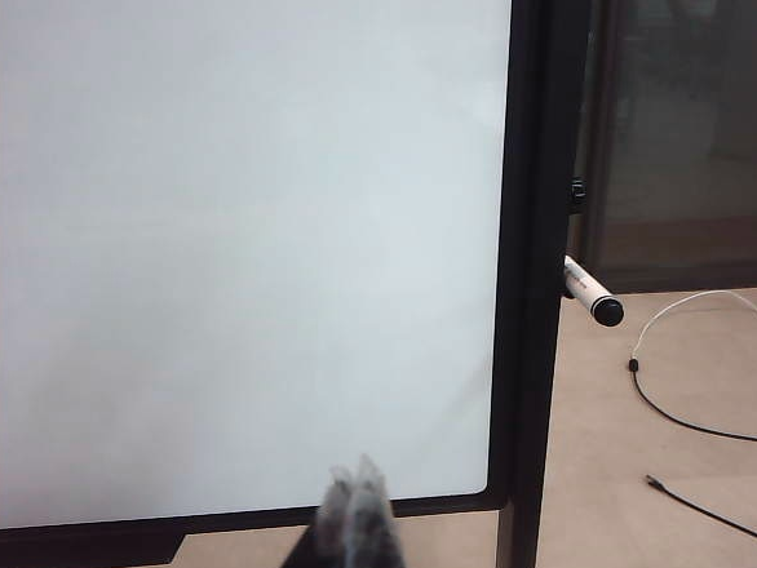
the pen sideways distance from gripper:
0.102m right
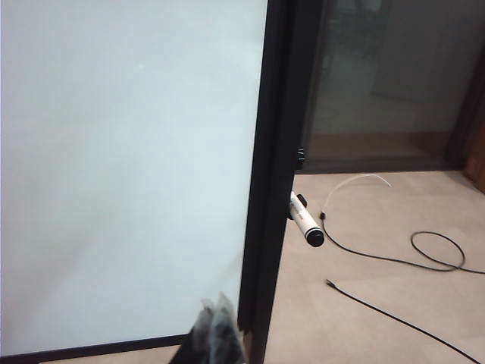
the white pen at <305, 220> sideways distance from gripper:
0.056m right
